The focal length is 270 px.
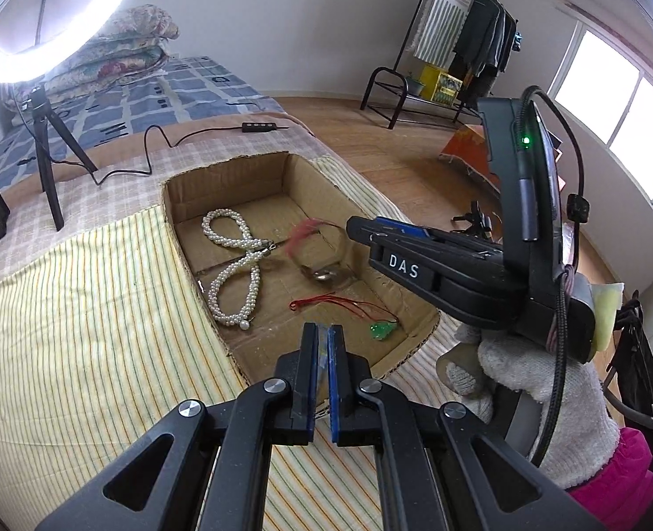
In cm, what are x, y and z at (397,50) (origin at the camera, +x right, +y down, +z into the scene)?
(58.1, -171.6, 162.3)

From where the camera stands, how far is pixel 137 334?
0.19 metres

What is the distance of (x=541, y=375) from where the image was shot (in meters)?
0.08

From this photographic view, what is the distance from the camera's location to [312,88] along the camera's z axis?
5.316 feet

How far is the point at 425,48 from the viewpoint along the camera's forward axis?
129.7 cm

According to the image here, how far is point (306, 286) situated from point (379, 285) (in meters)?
0.07

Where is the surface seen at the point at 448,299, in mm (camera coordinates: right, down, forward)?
(50, 14, 102)

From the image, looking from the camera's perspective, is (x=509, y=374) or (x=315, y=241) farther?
(x=315, y=241)

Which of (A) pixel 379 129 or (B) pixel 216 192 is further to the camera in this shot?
(A) pixel 379 129

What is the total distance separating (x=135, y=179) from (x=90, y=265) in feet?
0.53

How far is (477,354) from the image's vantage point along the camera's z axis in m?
0.13

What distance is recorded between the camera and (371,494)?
16.1 cm

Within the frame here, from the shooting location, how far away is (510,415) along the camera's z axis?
10.8 centimetres

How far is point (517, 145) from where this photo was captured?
0.08 metres

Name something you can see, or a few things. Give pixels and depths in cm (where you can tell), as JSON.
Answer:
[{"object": "white pearl necklace", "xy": [236, 267]}, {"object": "striped yellow cloth", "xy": [77, 338]}, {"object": "red cord", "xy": [382, 330]}, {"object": "blurred red tassel", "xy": [303, 233], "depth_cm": 31.2}, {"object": "open cardboard box", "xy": [227, 179], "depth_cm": 28.6}]

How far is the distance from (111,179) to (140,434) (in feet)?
1.17

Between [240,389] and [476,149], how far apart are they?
159.8 centimetres

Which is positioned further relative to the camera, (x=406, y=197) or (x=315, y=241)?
(x=406, y=197)
